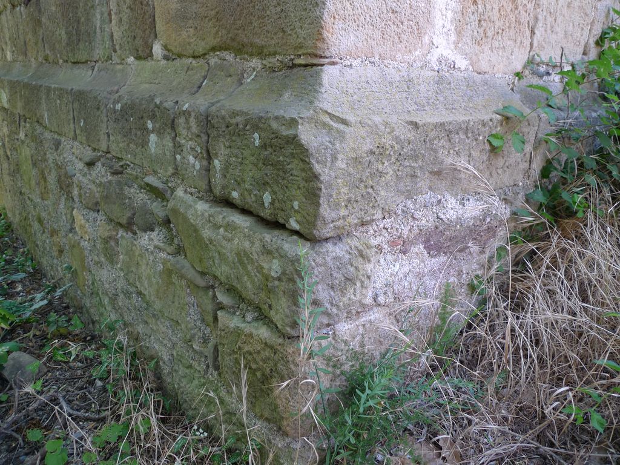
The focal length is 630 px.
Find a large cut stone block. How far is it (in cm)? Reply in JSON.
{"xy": [357, 143], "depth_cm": 133.8}
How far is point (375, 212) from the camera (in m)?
1.437
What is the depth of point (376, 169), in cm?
139.6
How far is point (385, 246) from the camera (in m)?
1.506
